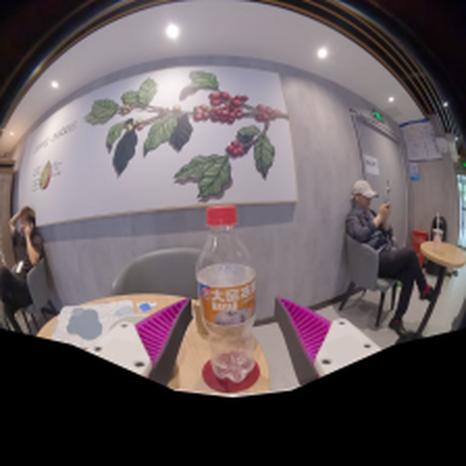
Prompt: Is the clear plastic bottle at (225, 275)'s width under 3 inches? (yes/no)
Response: yes

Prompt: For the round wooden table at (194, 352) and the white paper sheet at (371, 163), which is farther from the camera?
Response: the white paper sheet

